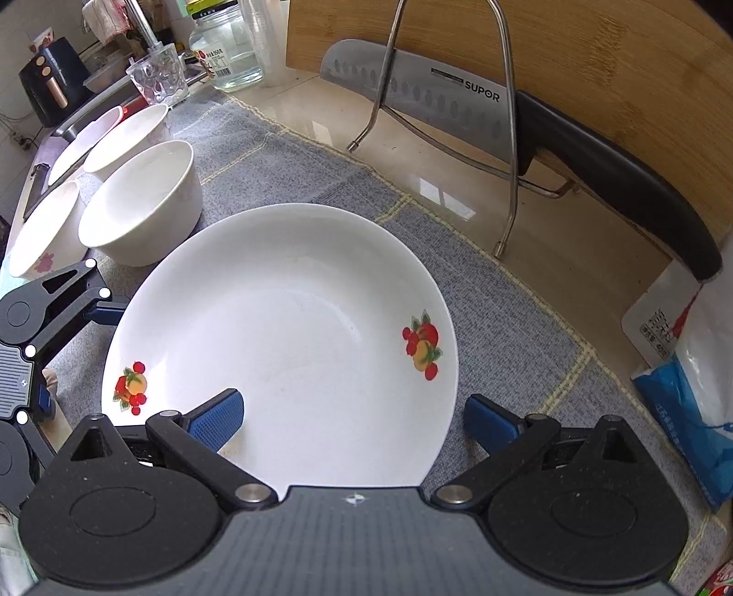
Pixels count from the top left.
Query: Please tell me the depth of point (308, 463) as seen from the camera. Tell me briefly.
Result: It's about 139 mm away.
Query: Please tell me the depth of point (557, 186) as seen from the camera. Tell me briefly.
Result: It's about 219 mm away.
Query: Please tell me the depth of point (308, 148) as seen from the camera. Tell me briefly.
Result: It's about 267 mm away.
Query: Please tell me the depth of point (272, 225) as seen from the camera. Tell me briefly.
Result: It's about 186 mm away.
